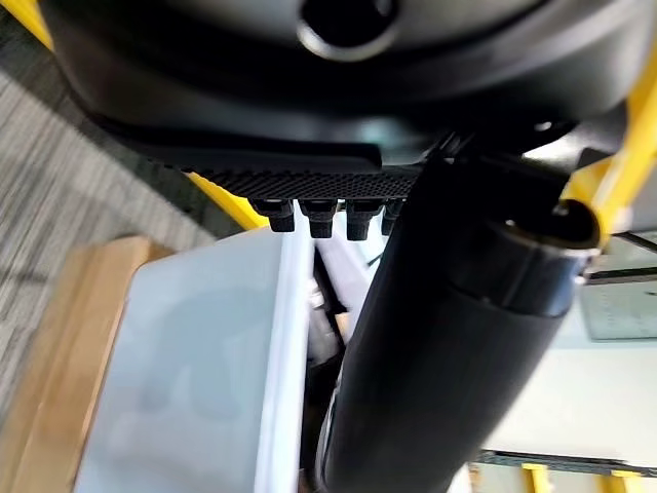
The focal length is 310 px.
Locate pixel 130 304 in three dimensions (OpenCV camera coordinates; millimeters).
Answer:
(-304, 66, 441)

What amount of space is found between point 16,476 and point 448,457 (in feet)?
2.069

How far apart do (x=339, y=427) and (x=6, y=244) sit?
678 mm

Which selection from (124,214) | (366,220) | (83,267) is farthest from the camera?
(124,214)

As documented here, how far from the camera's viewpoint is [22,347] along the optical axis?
1.607 feet

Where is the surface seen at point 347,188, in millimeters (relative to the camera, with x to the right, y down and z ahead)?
(1, -18, 78)

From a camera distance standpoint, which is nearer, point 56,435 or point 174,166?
point 174,166

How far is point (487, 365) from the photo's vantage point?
5.1 cm

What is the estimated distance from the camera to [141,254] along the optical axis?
0.482 metres

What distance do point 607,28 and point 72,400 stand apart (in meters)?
0.587

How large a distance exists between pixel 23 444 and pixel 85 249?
29.6 centimetres

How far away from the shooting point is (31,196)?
51.8 cm

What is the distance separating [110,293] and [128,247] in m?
0.075

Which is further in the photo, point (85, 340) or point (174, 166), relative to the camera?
point (85, 340)

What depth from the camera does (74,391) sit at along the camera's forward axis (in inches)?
16.30

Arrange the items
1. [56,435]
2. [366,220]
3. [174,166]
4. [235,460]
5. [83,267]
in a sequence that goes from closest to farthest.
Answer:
[174,166], [366,220], [235,460], [56,435], [83,267]

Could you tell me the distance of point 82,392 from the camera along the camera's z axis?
40.6 centimetres

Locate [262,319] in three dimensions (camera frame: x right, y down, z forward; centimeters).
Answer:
(-8.6, 6.5, 32.3)

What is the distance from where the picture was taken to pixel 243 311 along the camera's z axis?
34.1cm

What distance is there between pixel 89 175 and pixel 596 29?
0.794 m

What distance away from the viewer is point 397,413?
0.061 meters

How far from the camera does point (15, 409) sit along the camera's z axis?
1.466 feet
